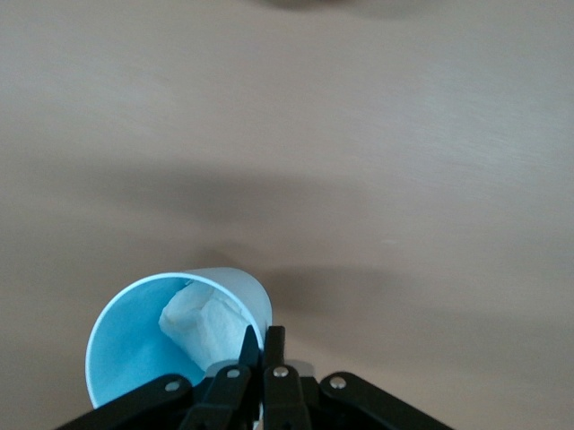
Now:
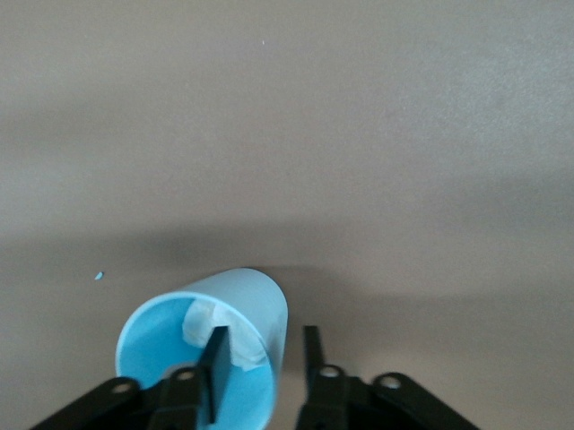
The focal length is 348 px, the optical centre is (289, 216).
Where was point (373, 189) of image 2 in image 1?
[10, 205]
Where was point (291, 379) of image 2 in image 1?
out of view
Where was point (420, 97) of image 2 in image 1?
[46, 152]
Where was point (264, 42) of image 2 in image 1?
out of view
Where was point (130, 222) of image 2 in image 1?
out of view
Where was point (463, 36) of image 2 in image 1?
[76, 120]
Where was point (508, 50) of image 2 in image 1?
[101, 140]
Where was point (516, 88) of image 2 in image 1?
[103, 166]
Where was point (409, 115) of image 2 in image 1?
[38, 162]
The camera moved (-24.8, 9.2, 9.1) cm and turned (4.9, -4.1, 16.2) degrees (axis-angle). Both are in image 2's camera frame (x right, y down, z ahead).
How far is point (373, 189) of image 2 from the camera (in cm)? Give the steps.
In image 1: (10, 205)
Lens distortion: small
With the camera's turn undone = (10, 205) rotated by (-4.9, 4.1, -16.2) degrees = (58, 306)
Disparity in x = 58 - 373 = -315 px
Pixels from centre = 58 - 289 = -231 px
Depth = (focal length * move right - pixels from centre * move ahead) / disparity = (348 * (-24.8) - (-231) * 9.1) / (-315) = (-8630.4 - (-2102.1)) / (-315) = -6528.3 / (-315) = 20.7 cm
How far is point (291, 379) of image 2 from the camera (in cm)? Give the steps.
In image 1: out of view, so can't triangulate
Estimated depth ~ 22.6 cm
